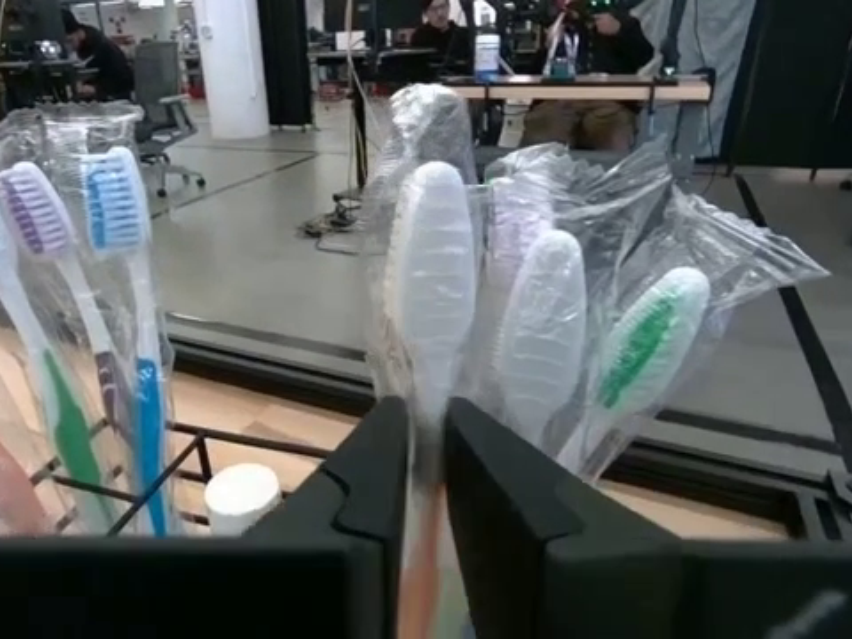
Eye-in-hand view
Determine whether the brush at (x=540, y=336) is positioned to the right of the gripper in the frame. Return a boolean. true
